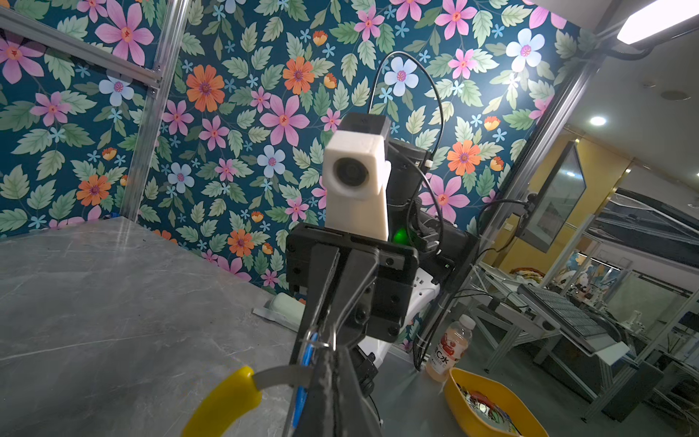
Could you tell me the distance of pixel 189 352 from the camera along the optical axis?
0.47m

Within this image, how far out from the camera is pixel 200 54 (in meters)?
0.69

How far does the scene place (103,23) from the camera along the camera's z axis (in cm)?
53.5

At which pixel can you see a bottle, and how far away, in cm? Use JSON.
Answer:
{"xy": [450, 348], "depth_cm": 69.2}

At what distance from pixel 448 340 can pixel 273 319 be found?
495mm

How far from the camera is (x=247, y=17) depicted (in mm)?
656

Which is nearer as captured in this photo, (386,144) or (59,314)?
(386,144)

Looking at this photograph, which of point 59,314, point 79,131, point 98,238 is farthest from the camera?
point 98,238

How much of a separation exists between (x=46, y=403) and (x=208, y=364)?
0.672 ft

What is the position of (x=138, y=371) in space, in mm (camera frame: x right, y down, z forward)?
(-325, 233, 404)

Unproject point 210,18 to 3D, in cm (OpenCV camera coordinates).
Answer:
(-34.1, -52.0, 66.8)

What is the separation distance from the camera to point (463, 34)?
1.974ft

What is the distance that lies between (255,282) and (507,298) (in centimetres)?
79.6

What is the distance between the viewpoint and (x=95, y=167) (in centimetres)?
65.1

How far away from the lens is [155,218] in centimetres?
80.4

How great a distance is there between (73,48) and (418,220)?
72.9 cm

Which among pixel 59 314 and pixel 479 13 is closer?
pixel 59 314

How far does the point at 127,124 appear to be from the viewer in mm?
683

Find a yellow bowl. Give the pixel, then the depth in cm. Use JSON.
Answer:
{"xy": [488, 404], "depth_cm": 69.5}
